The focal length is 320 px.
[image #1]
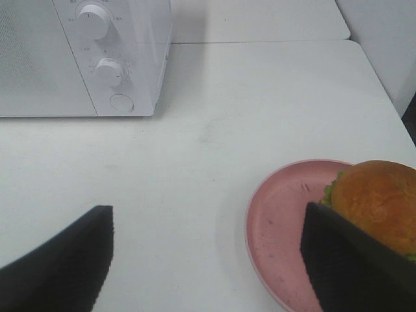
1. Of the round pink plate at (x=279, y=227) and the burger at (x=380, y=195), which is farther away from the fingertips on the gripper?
round pink plate
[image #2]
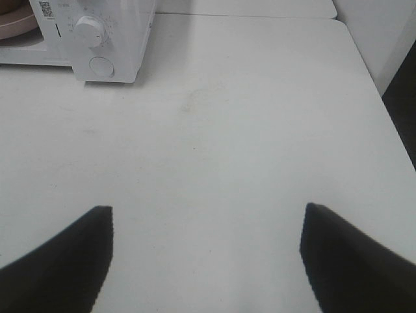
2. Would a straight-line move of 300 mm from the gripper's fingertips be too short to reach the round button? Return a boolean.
True
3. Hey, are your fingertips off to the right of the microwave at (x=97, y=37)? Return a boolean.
True
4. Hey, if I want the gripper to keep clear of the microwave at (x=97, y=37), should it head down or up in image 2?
down
